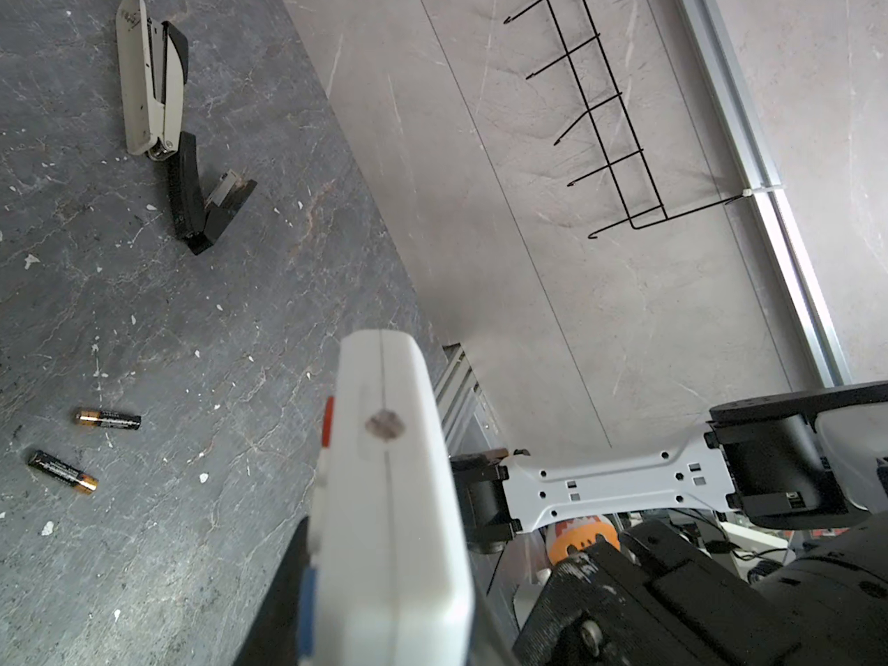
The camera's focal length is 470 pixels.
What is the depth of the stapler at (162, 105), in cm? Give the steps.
Real span ≈ 22.6 cm
Opposite edges: (117, 11), (222, 231)
Span in the image = √((222 - 117)² + (231 - 11)²) = 244 px
Distance from the camera = focal length · real span / span in the image = 470 · 22.6 / 244 = 43.5 cm
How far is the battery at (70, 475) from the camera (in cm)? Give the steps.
Real span ≈ 4.4 cm
Opposite edges: (31, 455), (94, 488)
Span in the image = √((94 - 31)² + (488 - 455)²) = 71 px
Distance from the camera = focal length · real span / span in the image = 470 · 4.4 / 71 = 29.1 cm
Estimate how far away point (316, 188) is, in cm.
64.3
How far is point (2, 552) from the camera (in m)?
0.277
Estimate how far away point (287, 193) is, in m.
0.589
